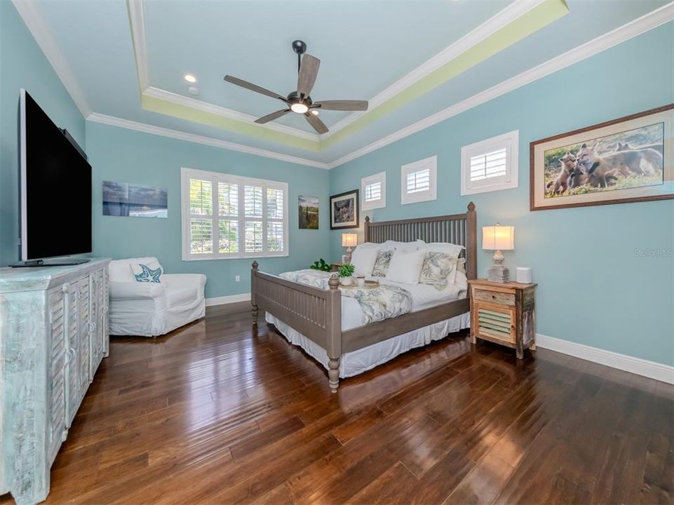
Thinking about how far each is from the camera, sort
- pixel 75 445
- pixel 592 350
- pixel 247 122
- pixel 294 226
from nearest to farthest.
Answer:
pixel 75 445, pixel 592 350, pixel 247 122, pixel 294 226

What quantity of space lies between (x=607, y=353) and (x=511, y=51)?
2.97 metres

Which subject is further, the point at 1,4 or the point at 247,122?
the point at 247,122

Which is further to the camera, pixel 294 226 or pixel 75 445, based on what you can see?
pixel 294 226

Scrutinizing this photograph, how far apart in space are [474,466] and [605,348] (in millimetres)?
2082

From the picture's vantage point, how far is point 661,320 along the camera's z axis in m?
2.13

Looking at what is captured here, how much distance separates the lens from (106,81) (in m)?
2.98

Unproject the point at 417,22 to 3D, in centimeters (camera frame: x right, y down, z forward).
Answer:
(77, -220, 248)

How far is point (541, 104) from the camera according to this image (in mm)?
2783

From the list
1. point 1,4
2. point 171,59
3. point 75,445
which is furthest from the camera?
point 171,59

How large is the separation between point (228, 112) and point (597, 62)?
4524 millimetres

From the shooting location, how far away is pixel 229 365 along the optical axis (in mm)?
2455

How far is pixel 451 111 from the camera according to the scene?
3.57 metres

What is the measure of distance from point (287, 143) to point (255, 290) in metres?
2.84

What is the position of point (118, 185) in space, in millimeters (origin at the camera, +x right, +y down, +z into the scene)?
(-3316, -1015, 3938)

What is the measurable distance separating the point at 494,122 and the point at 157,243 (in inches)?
204

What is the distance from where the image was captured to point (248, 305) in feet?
15.4

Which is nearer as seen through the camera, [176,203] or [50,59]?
[50,59]

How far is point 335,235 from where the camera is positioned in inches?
237

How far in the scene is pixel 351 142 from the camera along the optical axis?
187 inches

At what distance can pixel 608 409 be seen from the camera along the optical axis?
5.80 feet

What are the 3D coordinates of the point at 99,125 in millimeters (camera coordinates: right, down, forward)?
(-3477, -1867, 3811)

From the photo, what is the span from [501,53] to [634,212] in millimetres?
1876
